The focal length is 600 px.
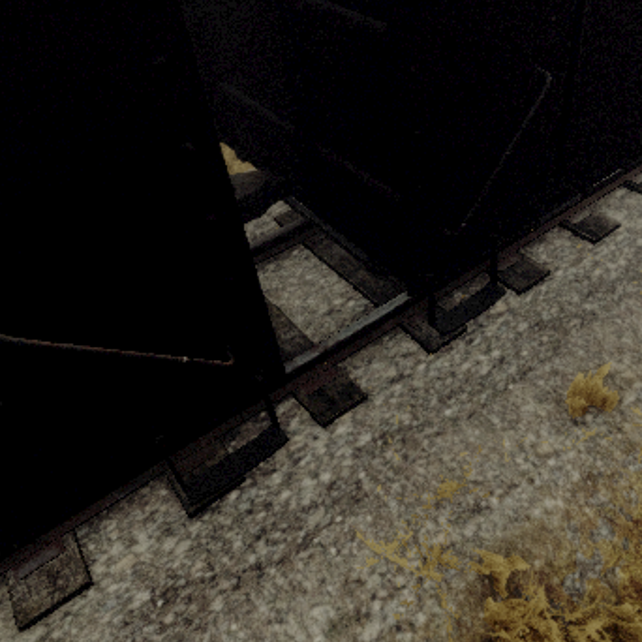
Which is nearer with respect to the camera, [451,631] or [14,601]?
[451,631]

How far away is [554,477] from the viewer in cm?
408

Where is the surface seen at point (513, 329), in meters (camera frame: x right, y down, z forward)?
(1.63, 0.06, 4.87)

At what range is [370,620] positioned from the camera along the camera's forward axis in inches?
146

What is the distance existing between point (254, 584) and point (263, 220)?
3675 mm

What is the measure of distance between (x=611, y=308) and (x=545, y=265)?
70 cm

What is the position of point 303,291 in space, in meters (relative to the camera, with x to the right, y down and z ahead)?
(-0.13, -0.29, 5.57)

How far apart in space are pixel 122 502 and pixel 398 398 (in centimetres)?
200

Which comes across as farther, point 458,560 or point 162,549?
point 162,549

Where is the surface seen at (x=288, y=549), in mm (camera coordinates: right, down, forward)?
(-173, 1441, 4075)

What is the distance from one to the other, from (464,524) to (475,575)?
31 cm

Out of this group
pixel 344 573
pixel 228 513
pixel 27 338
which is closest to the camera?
pixel 27 338

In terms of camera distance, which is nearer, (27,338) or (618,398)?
(27,338)

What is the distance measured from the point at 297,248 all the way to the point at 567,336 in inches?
107

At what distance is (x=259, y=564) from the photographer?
4.02 meters

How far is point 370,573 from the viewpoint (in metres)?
3.88

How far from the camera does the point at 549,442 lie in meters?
4.26

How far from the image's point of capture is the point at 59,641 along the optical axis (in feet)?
12.6

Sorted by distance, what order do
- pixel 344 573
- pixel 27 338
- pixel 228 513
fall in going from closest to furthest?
1. pixel 27 338
2. pixel 344 573
3. pixel 228 513

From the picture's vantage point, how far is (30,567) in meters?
4.10

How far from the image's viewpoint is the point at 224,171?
248cm

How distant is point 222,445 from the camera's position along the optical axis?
14.7 feet

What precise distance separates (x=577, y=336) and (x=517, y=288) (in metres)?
0.65
